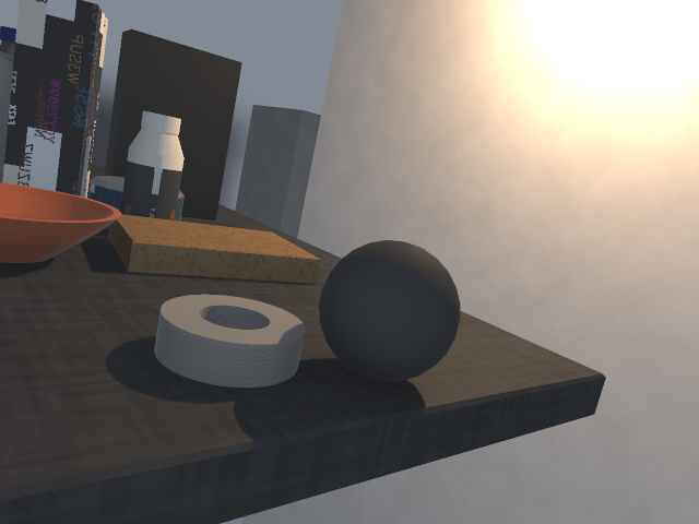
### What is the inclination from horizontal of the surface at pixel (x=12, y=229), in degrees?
45°

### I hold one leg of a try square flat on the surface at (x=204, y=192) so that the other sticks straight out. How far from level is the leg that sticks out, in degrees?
0°

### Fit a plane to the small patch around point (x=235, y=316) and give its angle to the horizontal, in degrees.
90°

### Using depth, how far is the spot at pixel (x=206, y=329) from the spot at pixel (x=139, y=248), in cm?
15 centimeters

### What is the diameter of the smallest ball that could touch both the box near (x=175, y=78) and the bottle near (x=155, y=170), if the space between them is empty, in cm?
10 centimeters

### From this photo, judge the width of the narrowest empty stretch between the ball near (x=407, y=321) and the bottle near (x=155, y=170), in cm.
23 centimeters

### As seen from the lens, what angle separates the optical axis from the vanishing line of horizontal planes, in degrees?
10°

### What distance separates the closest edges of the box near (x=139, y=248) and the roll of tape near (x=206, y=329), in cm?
10 centimeters

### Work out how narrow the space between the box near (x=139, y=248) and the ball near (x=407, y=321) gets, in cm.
13 centimeters

